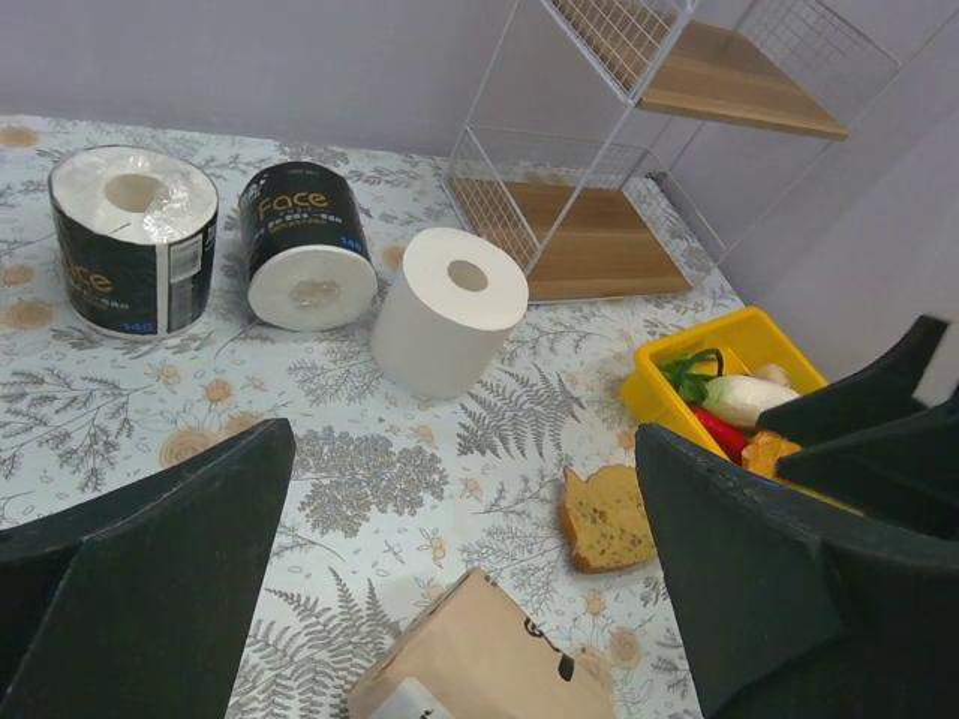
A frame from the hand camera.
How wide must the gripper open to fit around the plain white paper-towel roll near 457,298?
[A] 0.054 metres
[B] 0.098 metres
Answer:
[B]
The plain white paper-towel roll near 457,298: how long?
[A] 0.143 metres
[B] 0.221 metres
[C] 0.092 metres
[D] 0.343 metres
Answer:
[A]
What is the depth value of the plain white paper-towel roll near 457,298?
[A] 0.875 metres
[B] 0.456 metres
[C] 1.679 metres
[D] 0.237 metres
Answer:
[B]
